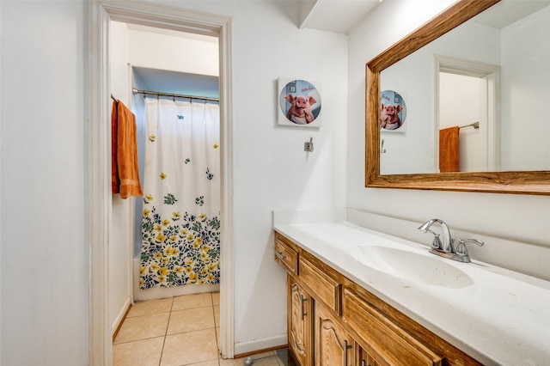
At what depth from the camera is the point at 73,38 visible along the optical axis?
3.69 ft

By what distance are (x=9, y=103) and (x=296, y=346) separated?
1580 mm

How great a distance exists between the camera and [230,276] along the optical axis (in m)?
1.48

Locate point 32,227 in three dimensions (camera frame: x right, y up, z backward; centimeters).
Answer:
(-79, -14, -79)

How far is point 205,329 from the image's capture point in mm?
1787

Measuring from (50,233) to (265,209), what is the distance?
1.01m

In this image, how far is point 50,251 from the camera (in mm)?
901

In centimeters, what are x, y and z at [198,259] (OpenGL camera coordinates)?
(-74, -74, -233)

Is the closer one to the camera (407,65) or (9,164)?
(9,164)

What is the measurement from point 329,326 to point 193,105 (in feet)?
7.12

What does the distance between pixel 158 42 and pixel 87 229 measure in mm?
1730

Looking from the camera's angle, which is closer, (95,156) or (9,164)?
(9,164)

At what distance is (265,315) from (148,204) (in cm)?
144

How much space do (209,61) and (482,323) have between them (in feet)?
8.17

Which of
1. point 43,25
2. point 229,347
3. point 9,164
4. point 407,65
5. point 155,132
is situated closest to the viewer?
point 9,164

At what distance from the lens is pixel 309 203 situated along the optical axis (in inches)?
63.8

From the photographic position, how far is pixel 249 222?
152 cm

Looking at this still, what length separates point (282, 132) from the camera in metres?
1.57

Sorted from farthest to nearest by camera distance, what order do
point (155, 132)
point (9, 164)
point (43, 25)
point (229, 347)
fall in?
1. point (155, 132)
2. point (229, 347)
3. point (43, 25)
4. point (9, 164)

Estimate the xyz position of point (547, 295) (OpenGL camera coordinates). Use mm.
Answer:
(697, -286, -616)

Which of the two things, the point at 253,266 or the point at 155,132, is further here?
the point at 155,132

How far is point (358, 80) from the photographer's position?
1.58 m

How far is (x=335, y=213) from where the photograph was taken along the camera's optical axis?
164 centimetres
